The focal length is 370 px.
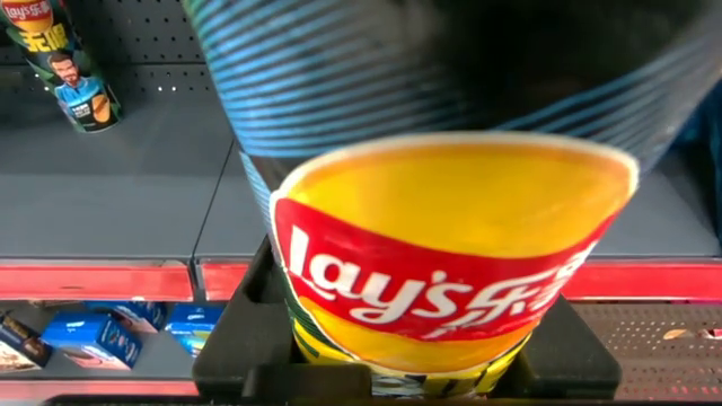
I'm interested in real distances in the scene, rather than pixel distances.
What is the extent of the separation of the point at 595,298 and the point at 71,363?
931 mm

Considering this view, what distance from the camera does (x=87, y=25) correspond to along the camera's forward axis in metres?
0.50

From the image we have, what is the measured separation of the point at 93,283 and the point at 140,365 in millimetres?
441

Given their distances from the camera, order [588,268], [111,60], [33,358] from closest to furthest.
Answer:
[588,268] < [111,60] < [33,358]

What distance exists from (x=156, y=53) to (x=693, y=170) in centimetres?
74.3

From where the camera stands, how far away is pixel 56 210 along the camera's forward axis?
43.1cm

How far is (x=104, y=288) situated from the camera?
0.40 meters

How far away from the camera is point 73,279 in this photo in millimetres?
394

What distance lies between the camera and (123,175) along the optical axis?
1.545 ft

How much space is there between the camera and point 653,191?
1.471 ft

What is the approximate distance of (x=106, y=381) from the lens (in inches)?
28.53

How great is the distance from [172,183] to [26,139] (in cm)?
25.0

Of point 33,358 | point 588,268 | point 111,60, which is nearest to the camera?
point 588,268

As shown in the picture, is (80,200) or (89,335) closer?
(80,200)

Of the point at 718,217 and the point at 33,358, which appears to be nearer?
the point at 718,217

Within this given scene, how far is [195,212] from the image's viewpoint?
1.413 ft

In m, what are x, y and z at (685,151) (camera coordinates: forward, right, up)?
(0.495, 0.443, 0.067)

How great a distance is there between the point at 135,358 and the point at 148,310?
97 millimetres

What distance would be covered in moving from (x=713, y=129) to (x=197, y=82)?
2.215 feet

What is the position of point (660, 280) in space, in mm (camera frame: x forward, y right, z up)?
(398, 329, -86)

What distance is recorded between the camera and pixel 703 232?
41.0 cm

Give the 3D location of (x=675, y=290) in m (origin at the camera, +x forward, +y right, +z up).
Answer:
(0.404, 0.351, -0.099)
